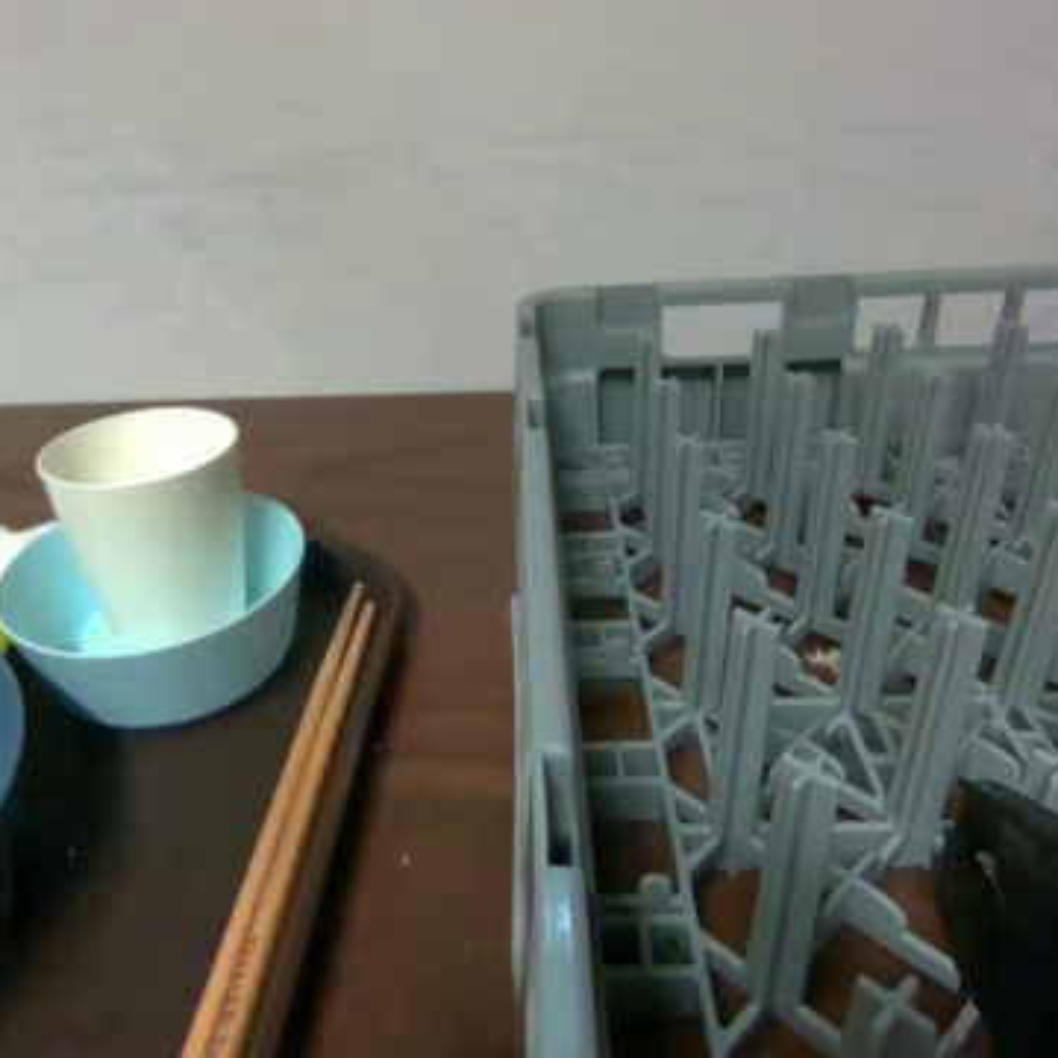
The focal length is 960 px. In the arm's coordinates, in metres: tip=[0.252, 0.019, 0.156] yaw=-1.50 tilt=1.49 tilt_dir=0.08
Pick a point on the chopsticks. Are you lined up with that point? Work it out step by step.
Chopsticks: at (295, 824)
Spot straight below the gripper: below the image
Offset right in the image ≈ -0.067 m
Offset up in the image ≈ 0.157 m
Image right, in the arm's axes = (cos(yaw), sin(yaw)) = (cos(-1.50), sin(-1.50)) = (0.071, -0.997)
Image up, in the arm's axes = (-sin(yaw), cos(yaw)) = (0.997, 0.071)
Move = offset right × image right + offset up × image up = -0.067 × (0.071, -0.997) + 0.157 × (0.997, 0.071) = (0.152, 0.078) m
New position = tip + move = (0.252, 0.019) + (0.152, 0.078) = (0.404, 0.097) m
Length of the move = √(0.152² + 0.078²) = 0.171 m
Lined up (within 0.02 m)? 0.171 ≥ 0.02, so no
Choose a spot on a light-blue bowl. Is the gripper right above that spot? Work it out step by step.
Light-blue bowl: at (157, 689)
Spot straight below the gripper: below the image
Offset right in the image ≈ -0.121 m
Offset up in the image ≈ 0.203 m
Image right, in the arm's axes = (cos(yaw), sin(yaw)) = (cos(-1.50), sin(-1.50)) = (0.071, -0.997)
Image up, in the arm's axes = (-sin(yaw), cos(yaw)) = (0.997, 0.071)
Move = offset right × image right + offset up × image up = -0.121 × (0.071, -0.997) + 0.203 × (0.997, 0.071) = (0.194, 0.135) m
New position = tip + move = (0.252, 0.019) + (0.194, 0.135) = (0.446, 0.154) m
Length of the move = √(0.194² + 0.135²) = 0.236 m
Lined up (within 0.02 m)? 0.236 ≥ 0.02, so no
